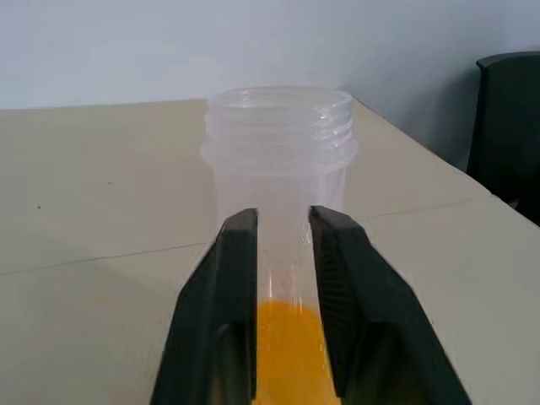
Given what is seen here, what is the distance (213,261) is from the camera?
6.8 centimetres

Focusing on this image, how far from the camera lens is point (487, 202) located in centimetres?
36.1

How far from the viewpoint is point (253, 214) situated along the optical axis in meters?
0.089

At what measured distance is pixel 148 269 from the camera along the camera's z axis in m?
0.268

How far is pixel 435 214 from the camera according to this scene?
1.116ft

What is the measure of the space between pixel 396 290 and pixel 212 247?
0.039 m

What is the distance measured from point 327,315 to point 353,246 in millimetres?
17

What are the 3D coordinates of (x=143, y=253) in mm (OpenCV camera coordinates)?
(-103, 44, 282)

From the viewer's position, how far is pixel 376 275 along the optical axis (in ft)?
0.211

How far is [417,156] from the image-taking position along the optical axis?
0.447 m

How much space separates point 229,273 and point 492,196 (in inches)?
15.99

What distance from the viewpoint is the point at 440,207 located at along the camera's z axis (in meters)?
0.351

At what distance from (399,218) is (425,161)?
15.1 centimetres

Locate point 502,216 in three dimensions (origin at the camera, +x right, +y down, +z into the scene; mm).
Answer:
(246, 15, 342)

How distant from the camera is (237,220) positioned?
84 millimetres

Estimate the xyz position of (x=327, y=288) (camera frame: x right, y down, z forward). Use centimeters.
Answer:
(1.4, 1.9, 7.4)
